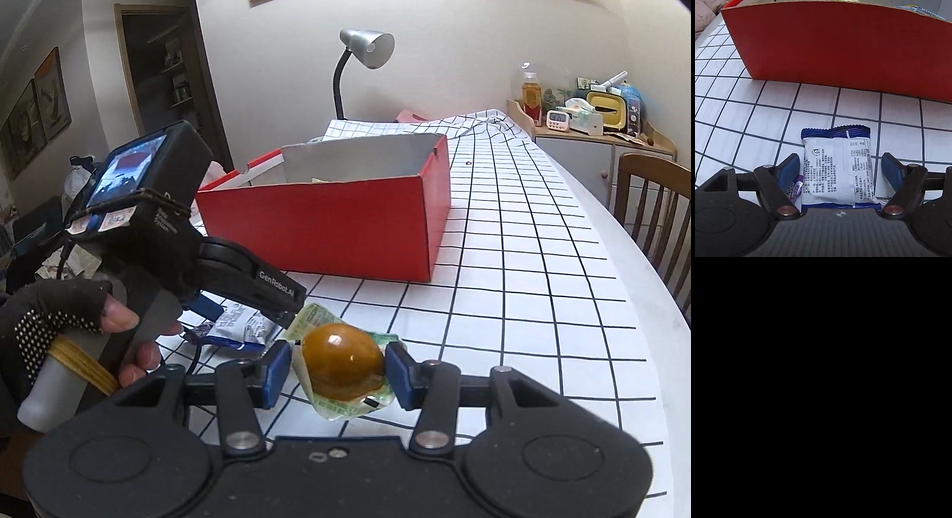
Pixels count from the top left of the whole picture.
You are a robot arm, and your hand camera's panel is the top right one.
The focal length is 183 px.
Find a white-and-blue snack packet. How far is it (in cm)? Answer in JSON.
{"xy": [840, 170], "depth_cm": 14.2}
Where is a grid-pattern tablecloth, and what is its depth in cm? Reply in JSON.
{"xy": [720, 121], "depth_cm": 18.5}
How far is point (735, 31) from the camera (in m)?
0.146
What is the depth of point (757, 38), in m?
0.154
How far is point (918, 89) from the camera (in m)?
0.184
